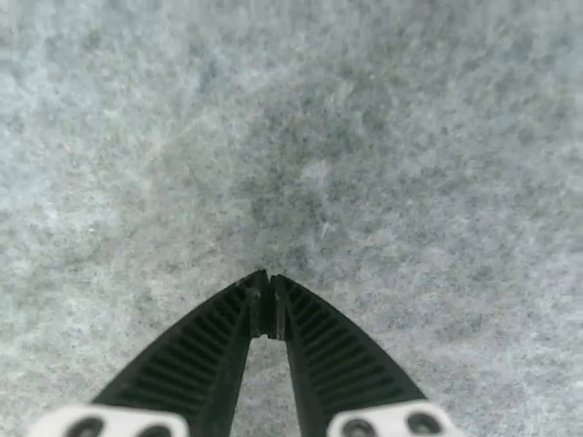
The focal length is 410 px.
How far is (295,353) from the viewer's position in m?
0.095

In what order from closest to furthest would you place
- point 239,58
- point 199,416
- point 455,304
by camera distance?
point 199,416 → point 239,58 → point 455,304

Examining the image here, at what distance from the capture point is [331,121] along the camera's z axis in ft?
0.378

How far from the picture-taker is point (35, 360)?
144mm

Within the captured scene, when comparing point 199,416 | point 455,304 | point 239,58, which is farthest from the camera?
point 455,304

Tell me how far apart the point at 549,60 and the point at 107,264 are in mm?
139

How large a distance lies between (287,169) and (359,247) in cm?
3.3

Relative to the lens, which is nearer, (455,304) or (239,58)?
(239,58)

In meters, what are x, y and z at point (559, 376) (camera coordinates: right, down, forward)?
(0.094, 0.056, 0.143)

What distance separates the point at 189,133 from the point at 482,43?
8.2 centimetres

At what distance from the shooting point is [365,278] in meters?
0.130

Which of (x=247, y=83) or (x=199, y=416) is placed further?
(x=247, y=83)

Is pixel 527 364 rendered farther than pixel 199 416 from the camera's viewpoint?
Yes

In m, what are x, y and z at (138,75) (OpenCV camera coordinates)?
(-0.040, -0.038, 0.112)

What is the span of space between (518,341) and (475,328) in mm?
16

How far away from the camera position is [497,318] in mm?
135

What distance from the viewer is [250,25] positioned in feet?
0.354

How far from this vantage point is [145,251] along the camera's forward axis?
128 mm

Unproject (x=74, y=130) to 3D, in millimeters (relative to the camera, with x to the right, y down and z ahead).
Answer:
(-60, -24, 117)

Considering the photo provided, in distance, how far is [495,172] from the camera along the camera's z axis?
0.120m

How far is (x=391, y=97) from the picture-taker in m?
0.113

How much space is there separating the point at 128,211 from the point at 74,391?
0.074 m

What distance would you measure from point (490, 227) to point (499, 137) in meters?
0.027
